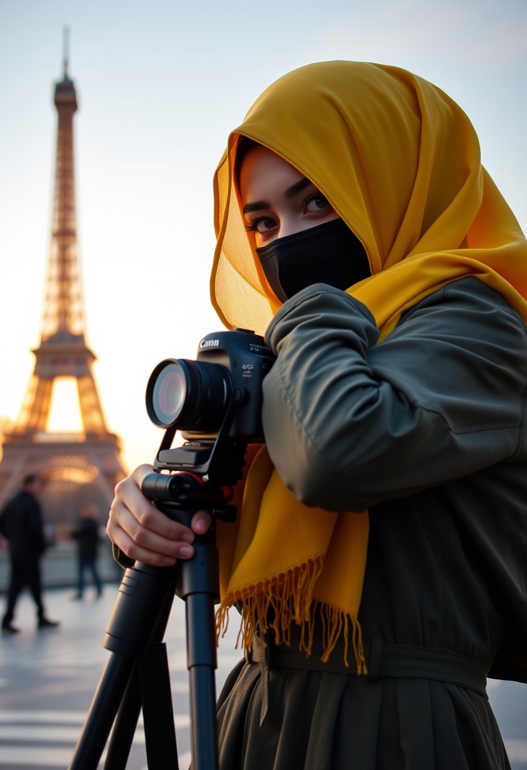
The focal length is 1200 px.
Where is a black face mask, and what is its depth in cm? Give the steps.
Position in the image: (314, 259)
Endpoints: (262, 268), (363, 251)
Size in the image = √((363 - 262)² + (268 - 251)²) = 102 px
Physical size ≈ 13.6 cm
Distance = focal length · physical size / size in the image = 1200 · 13.6 / 102 = 160.0 cm
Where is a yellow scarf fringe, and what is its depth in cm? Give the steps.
Position in the image: (291, 609)
Endpoints: (225, 597), (360, 632)
Size in the image = √((360 - 225)² + (632 - 597)²) = 139 px
Physical size ≈ 15.6 cm
Distance = focal length · physical size / size in the image = 1200 · 15.6 / 139 = 134.7 cm
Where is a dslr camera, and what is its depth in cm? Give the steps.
Position in the image: (209, 399)
Endpoints: (160, 469), (254, 334)
Size in the image = √((254 - 160)² + (469 - 334)²) = 165 px
Physical size ≈ 18.1 cm
Distance = focal length · physical size / size in the image = 1200 · 18.1 / 165 = 131.6 cm
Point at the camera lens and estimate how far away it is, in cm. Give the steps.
Position in the image: (188, 395)
Endpoints: (146, 396), (230, 393)
Size in the image = √((230 - 146)² + (396 - 393)²) = 84 px
Physical size ≈ 9.1 cm
Distance = focal length · physical size / size in the image = 1200 · 9.1 / 84 = 130.0 cm
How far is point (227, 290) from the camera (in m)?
1.976
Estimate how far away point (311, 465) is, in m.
1.186
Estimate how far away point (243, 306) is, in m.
1.972
